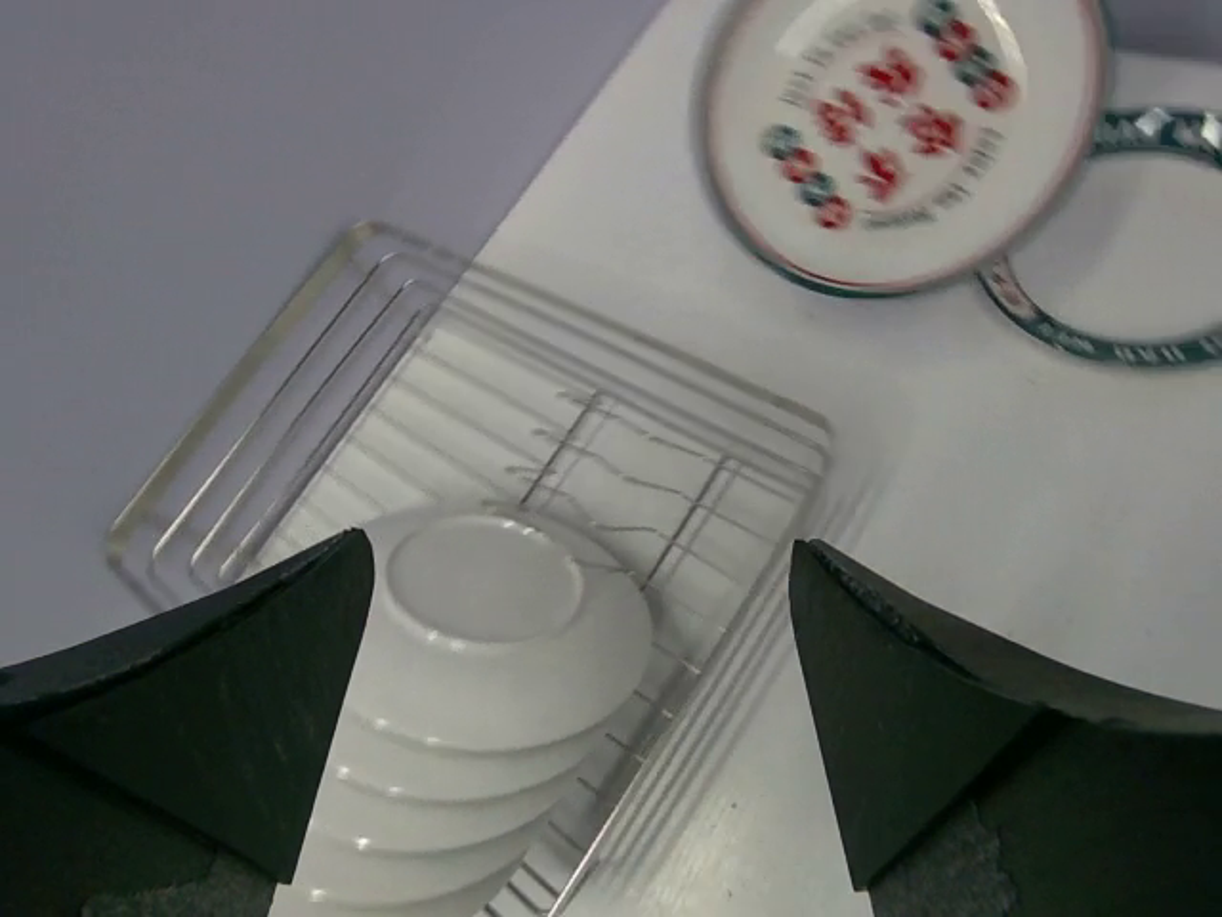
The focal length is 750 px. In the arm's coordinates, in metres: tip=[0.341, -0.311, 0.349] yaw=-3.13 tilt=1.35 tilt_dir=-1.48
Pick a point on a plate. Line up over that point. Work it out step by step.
Plate: at (884, 142)
Spot straight below the gripper: (788, 733)
Gap right in the picture ≈ 0.094 m
Gap up in the picture ≈ 0.279 m
Picture right, in the arm's axes = (cos(yaw), sin(yaw)) = (cos(-3.13), sin(-3.13)) = (-1.000, -0.012)
Picture up, in the arm's axes = (-sin(yaw), cos(yaw)) = (0.012, -1.000)
Move = gap right × picture right + gap up × picture up = 0.094 × (-1.000, -0.012) + 0.279 × (0.012, -1.000) = (-0.091, -0.280) m
New position = tip + move = (0.341, -0.311) + (-0.091, -0.280) = (0.250, -0.591) m
Length of the move = √((-0.091)² + (-0.280)²) = 0.294 m
Lined up before moving (within 0.02 m)? 0.294 ≥ 0.02, so no
